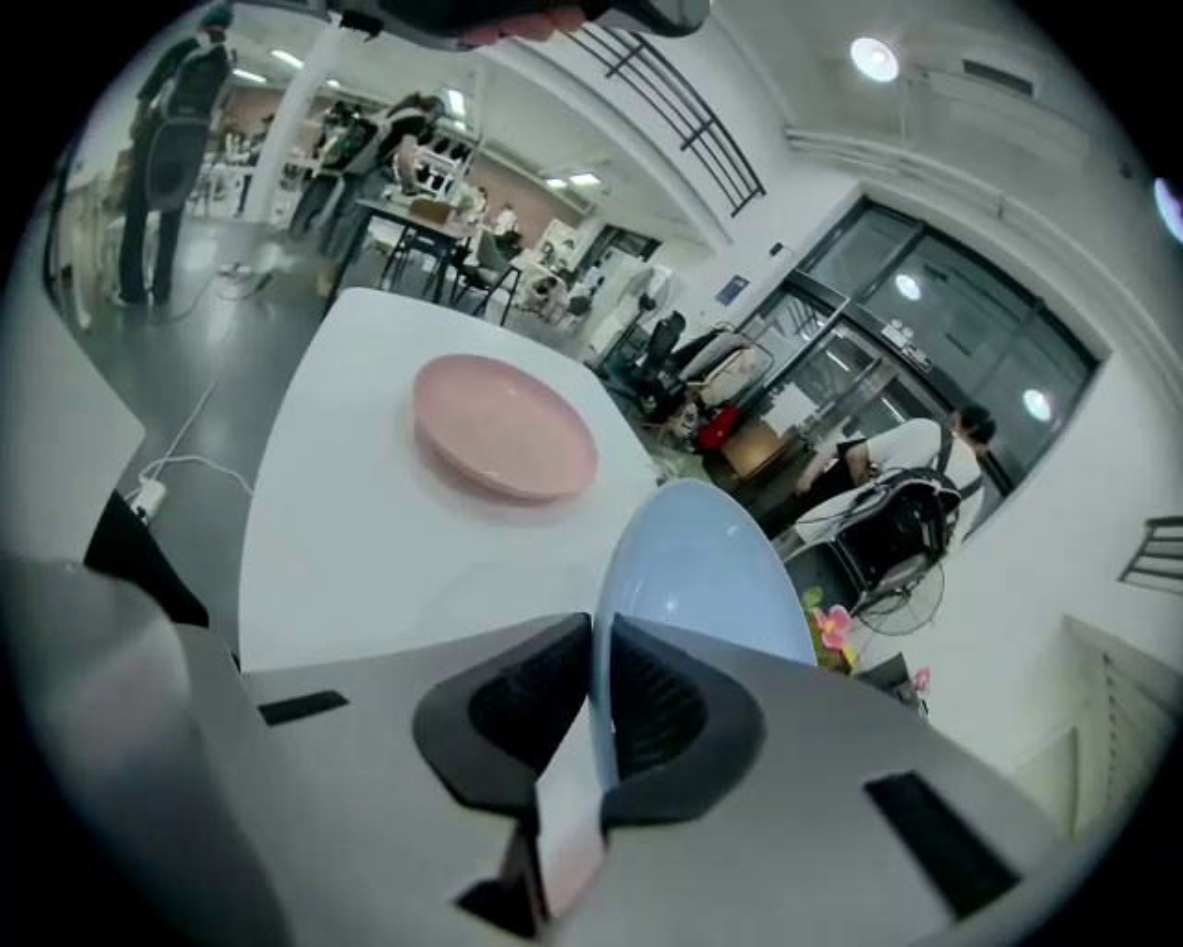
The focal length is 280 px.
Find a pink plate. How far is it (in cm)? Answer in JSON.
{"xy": [503, 428], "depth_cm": 34.9}
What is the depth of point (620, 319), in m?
4.372
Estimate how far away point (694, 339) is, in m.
3.836
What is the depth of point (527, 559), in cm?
26.0
